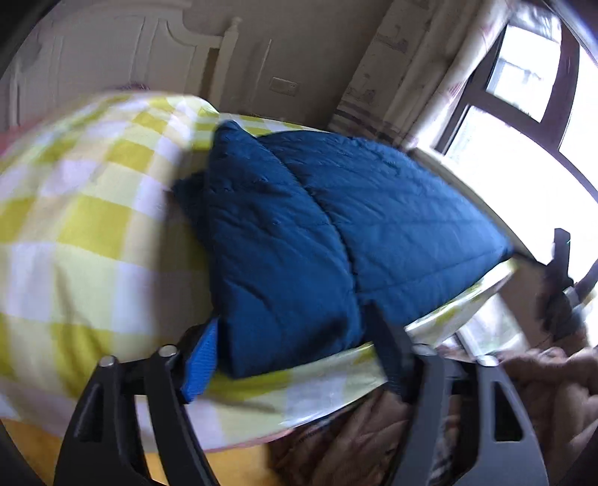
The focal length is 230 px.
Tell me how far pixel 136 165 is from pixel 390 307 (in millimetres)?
250

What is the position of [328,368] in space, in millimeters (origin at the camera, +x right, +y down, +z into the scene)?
(16, 67, 117)

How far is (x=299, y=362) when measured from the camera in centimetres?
10.7

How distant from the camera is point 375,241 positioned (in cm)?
15.1

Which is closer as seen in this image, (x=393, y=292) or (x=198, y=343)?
(x=198, y=343)

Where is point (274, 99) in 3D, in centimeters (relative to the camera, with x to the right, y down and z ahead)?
(-14.9, -84.1, 109.1)

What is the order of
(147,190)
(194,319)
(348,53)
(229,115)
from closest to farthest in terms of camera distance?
1. (194,319)
2. (147,190)
3. (229,115)
4. (348,53)

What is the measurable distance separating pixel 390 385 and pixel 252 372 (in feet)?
0.204

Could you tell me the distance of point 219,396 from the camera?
0.096 metres

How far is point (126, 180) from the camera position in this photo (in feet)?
0.501

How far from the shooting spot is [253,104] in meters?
1.075

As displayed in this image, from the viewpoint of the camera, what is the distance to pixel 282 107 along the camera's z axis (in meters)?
1.143

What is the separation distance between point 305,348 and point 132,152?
0.243 m

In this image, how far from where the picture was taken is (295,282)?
0.115m

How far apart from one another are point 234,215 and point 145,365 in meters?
0.098

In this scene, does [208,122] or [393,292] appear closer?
[393,292]

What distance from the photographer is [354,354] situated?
120 millimetres

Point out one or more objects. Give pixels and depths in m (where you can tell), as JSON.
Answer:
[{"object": "blue quilted jacket", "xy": [336, 239], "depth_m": 0.140}, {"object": "bed", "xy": [74, 231]}]
